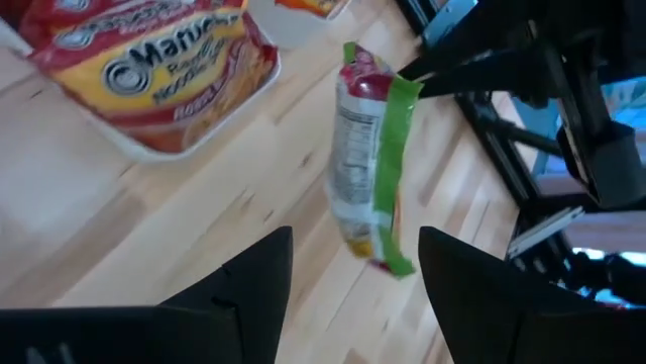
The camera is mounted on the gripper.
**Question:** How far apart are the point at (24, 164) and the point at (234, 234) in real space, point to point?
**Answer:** Approximately 16.4 cm

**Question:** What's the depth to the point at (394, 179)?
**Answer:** Approximately 15.7 cm

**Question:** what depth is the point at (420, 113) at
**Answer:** Approximately 52.3 cm

